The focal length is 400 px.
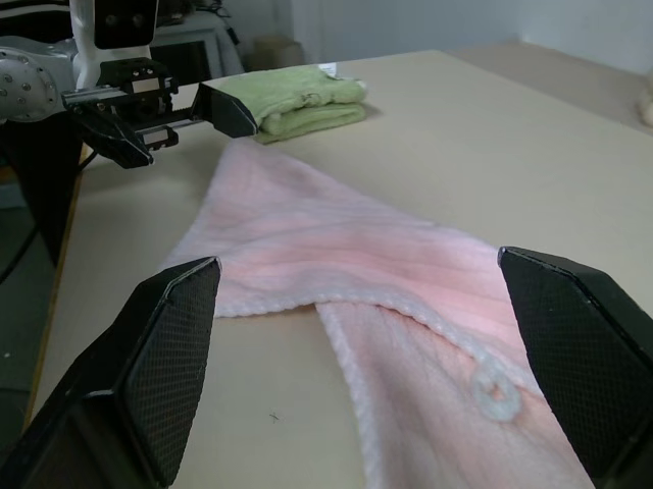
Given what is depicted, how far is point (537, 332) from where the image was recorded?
0.084 metres

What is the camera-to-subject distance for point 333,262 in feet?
0.953

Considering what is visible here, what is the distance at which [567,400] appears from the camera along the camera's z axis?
0.074m

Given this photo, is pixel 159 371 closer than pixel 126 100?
Yes

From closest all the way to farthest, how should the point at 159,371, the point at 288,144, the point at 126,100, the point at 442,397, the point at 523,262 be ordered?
the point at 159,371
the point at 523,262
the point at 442,397
the point at 126,100
the point at 288,144

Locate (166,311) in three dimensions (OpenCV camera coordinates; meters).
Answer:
(-0.027, 0.012, 0.070)

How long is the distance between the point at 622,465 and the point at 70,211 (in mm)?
416

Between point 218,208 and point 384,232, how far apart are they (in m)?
0.147

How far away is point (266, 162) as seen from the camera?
420 mm

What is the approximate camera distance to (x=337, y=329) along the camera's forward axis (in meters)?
0.243

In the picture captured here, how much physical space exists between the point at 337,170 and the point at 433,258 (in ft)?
0.555

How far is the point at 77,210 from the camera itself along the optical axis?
0.365 m

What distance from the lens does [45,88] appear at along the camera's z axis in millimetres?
317

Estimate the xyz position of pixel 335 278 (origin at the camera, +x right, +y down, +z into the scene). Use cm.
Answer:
(0.9, 2.6, 27.7)

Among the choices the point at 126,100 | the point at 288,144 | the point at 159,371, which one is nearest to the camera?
the point at 159,371

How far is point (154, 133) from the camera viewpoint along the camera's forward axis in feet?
0.988

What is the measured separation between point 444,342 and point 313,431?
0.089m

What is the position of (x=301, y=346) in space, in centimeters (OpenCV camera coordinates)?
(-1.2, 6.2, 23.6)

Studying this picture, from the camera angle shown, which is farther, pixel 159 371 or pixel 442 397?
pixel 442 397

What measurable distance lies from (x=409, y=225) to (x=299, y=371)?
0.146 meters

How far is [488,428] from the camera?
19.2 centimetres

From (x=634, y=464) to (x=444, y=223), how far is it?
27.2cm

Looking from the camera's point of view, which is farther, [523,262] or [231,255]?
[231,255]
